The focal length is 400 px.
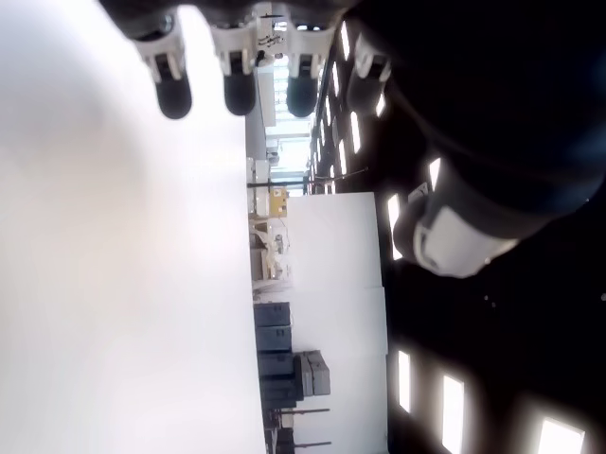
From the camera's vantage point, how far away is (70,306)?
8.4 centimetres

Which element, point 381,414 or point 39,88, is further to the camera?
point 381,414

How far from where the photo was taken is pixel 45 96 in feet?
0.240

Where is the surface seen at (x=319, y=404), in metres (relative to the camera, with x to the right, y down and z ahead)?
(0.210, 1.995, 4.327)

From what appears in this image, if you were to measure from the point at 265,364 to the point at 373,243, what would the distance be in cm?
180.4

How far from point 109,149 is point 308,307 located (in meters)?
4.379

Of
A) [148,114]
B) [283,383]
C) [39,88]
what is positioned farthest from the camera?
[283,383]

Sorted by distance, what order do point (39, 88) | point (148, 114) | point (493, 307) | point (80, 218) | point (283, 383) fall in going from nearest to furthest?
1. point (39, 88)
2. point (80, 218)
3. point (148, 114)
4. point (493, 307)
5. point (283, 383)

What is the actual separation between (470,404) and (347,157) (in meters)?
3.099

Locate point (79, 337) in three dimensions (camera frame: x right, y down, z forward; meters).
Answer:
(-0.058, 0.027, 0.086)

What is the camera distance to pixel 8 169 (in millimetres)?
61

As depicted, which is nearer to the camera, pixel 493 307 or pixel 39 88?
pixel 39 88

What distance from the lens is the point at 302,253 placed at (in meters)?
4.448

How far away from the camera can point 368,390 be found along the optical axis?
439.9 cm

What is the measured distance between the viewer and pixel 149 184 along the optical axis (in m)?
0.150

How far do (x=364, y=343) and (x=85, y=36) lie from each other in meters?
4.580

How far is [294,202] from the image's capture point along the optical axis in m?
4.496

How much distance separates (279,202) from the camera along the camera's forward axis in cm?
434.7

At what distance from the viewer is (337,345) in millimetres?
4399

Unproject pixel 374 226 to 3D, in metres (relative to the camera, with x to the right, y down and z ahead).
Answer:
(0.830, -0.093, 4.481)

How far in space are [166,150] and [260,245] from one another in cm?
403.6

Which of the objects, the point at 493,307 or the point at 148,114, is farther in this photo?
the point at 493,307

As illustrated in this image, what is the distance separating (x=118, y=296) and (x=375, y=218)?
4473 mm
